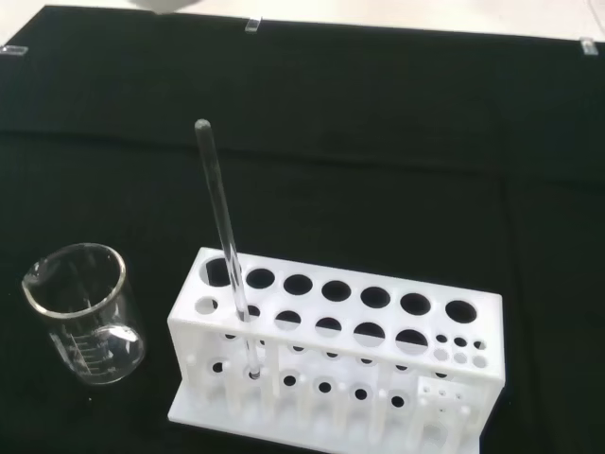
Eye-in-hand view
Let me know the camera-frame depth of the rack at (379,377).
It's roughly 15.6 inches from the lens.

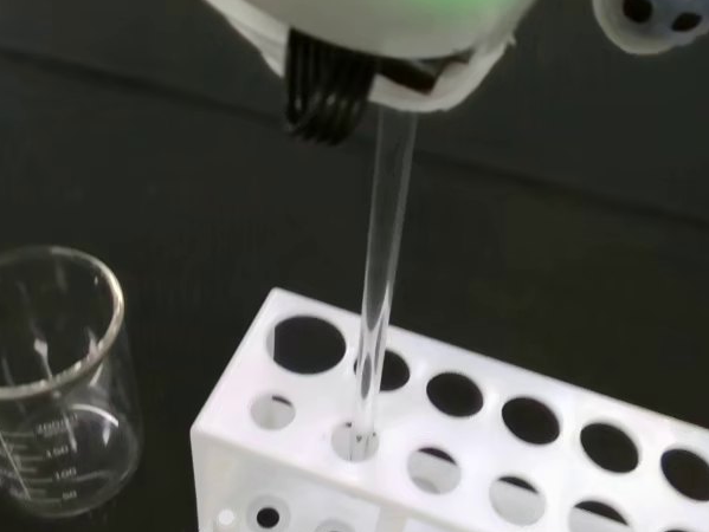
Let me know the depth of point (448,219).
It's roughly 18.4 inches from the lens.

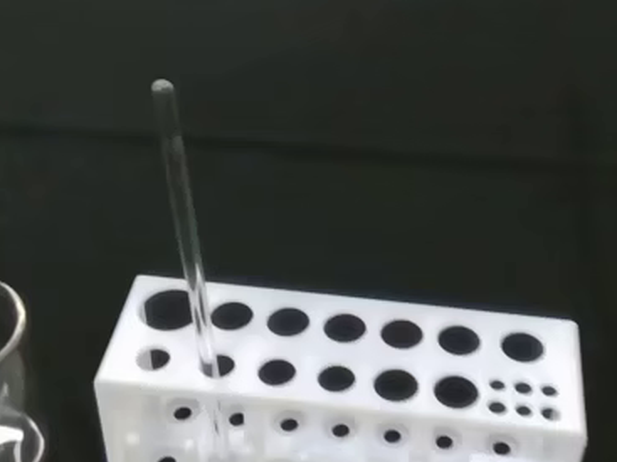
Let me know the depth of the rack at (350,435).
It's roughly 22.2 inches from the lens.

